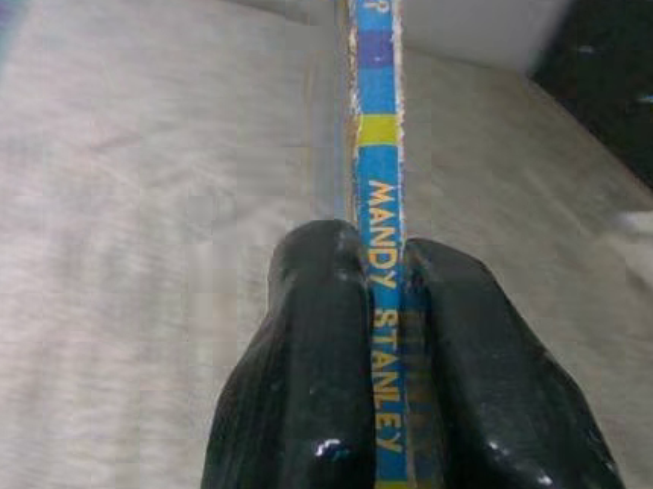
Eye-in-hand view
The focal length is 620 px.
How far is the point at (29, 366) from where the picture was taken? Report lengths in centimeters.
approx. 50.8 cm
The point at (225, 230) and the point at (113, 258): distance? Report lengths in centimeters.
approx. 13.8 cm
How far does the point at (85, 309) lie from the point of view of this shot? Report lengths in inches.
approx. 22.4 in
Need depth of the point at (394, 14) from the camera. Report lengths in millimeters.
approx. 95 mm
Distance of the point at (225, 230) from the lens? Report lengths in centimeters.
approx. 71.9 cm
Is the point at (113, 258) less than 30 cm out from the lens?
no
